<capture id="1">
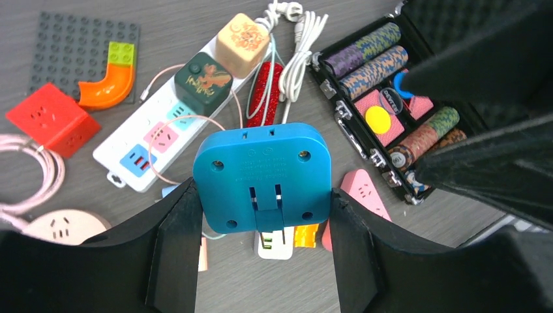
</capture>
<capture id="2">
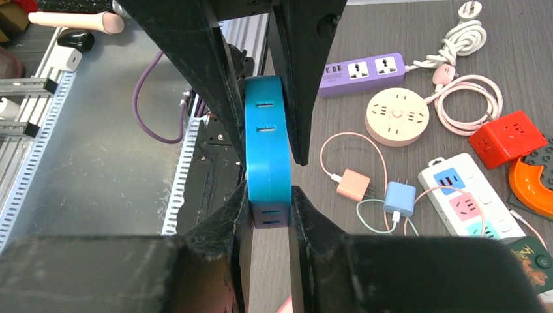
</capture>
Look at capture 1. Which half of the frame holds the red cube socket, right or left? left
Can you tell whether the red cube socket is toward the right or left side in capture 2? right
